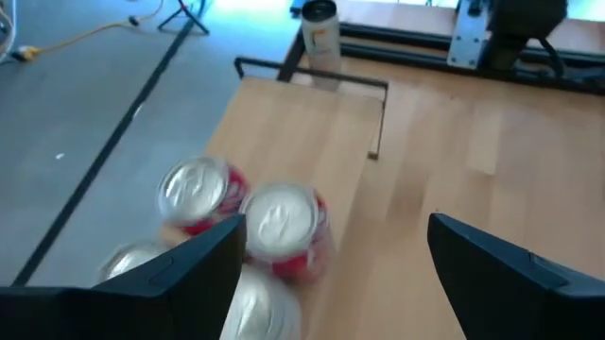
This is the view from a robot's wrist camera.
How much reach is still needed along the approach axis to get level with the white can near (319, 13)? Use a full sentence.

Projected onto the approach axis, the distance from the fingertips to the white can near (319, 13) comes to 0.411m.

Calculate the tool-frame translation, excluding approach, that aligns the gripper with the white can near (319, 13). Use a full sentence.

The alignment correction needed for the white can near (319, 13) in the gripper frame is 0.010m to the right and 0.124m up.

